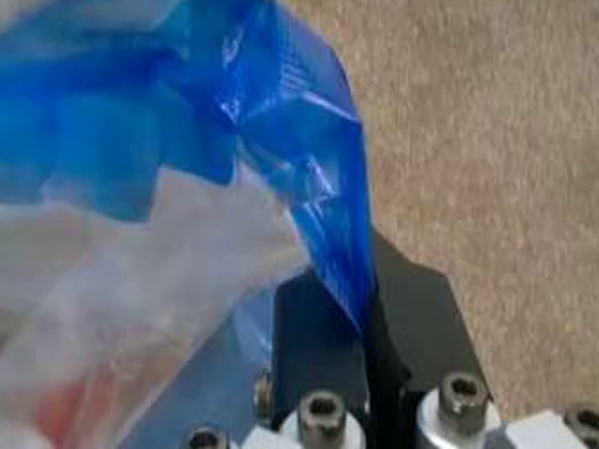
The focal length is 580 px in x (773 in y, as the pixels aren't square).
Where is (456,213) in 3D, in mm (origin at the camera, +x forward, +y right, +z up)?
(376, 101, 5)

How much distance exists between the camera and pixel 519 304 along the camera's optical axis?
1.164 ft

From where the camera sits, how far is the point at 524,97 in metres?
0.42

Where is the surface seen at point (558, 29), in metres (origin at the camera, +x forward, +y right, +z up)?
(0.442, 0.194, 0.109)

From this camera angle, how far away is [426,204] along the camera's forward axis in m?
0.38

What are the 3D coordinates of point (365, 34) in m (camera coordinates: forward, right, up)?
(0.426, 0.048, 0.103)

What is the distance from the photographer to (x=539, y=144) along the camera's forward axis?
402mm

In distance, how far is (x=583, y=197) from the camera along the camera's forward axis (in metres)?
0.39

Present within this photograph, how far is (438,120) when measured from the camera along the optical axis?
0.40 meters

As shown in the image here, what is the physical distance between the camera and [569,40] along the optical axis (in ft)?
1.44

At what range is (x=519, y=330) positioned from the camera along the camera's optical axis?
13.71 inches

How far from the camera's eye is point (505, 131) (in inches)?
15.90
